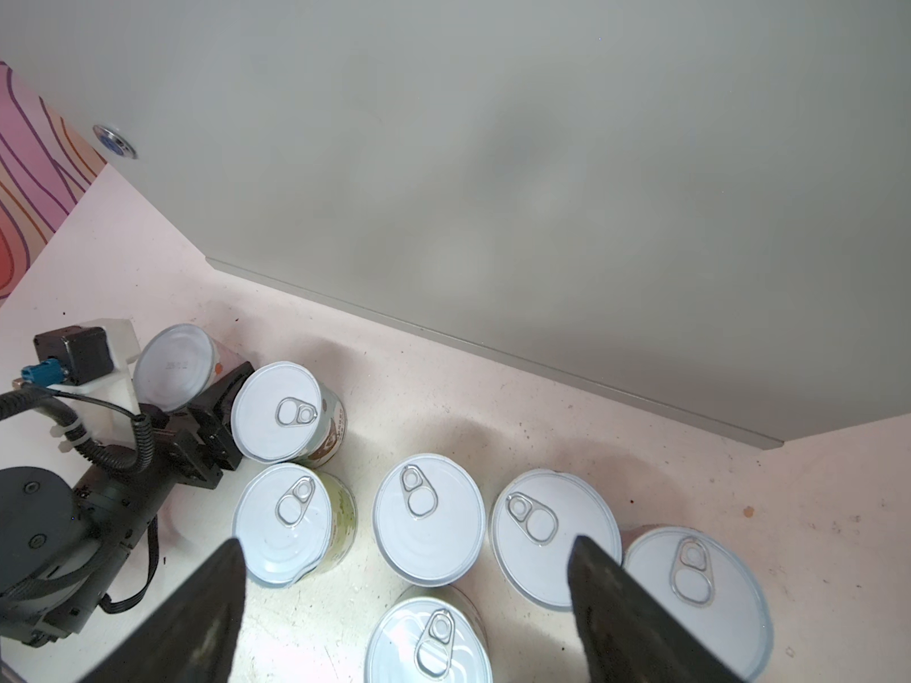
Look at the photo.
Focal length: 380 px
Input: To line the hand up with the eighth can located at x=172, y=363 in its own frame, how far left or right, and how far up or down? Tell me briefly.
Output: Move 18.8 cm to the left and 7.4 cm down.
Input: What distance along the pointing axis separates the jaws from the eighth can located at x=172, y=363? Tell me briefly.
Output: 22.2 cm forward.
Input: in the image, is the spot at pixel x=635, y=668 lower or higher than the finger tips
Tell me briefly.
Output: The spot at pixel x=635, y=668 is lower in the image.
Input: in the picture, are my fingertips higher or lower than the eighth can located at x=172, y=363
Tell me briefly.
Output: In the picture, the fingertips appear lower than the eighth can located at x=172, y=363.
